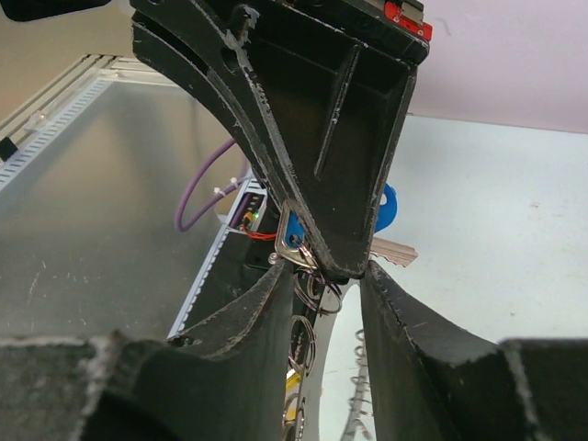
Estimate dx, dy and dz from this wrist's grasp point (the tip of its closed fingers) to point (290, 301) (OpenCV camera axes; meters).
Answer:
(-0.013, 0.006, -0.033)

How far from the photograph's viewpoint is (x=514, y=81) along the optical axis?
2.005ft

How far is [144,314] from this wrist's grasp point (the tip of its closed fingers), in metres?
0.346

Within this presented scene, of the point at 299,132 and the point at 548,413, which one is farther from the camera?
the point at 299,132

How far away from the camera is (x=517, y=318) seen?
1.291 ft

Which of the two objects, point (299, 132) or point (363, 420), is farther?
point (363, 420)

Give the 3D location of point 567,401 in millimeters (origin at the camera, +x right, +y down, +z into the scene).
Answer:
(22, 14, 29)

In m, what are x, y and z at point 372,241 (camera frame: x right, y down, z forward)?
(0.028, 0.007, 0.140)

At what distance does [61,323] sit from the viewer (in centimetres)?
43.9

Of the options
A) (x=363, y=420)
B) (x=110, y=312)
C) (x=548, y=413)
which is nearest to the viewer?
(x=548, y=413)

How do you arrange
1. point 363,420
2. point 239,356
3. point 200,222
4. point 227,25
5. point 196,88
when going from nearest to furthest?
point 239,356 < point 227,25 < point 196,88 < point 363,420 < point 200,222

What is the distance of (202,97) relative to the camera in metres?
0.157

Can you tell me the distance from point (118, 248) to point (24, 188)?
20.3cm

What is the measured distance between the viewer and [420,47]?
0.135m

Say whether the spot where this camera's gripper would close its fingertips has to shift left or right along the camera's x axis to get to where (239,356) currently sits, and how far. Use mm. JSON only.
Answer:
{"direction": "left", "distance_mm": 21}

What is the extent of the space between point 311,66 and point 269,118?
0.106 feet

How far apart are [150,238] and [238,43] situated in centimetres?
42.4

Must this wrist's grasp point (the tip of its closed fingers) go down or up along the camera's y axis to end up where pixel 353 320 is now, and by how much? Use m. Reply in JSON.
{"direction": "down", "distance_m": 0.087}

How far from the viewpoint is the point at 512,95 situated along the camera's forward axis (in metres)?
0.629

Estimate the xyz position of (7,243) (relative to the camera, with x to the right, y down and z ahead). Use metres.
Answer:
(-0.357, 0.028, 0.523)

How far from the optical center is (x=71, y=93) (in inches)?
29.67

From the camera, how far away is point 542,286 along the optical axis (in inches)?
16.32

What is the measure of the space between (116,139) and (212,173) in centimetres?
19.2

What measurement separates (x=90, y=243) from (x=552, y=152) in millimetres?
648

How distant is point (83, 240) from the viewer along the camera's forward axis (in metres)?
0.517
